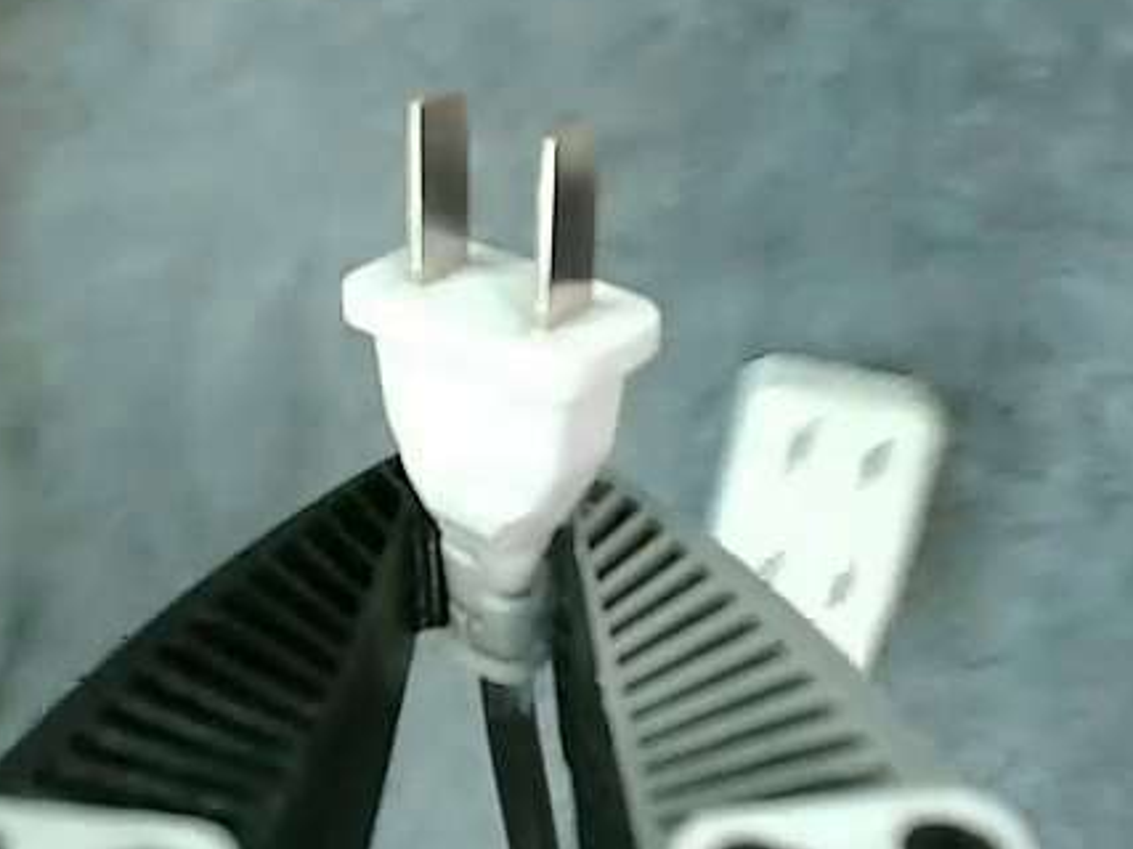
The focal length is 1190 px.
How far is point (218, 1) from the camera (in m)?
0.200
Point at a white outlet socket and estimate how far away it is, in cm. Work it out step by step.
Location: (826, 500)
Edges: (716, 478), (919, 532)
Apparent size = sqrt((919 - 716)^2 + (532 - 478)^2) = 210 px
Real size: about 3.2 cm
Depth = focal length * real size / apparent size = 1190 * 3.2 / 210 = 18.1 cm
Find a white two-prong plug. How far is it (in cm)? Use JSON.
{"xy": [497, 362], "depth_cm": 10.5}
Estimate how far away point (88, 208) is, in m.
0.214
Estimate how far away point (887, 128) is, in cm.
19.1
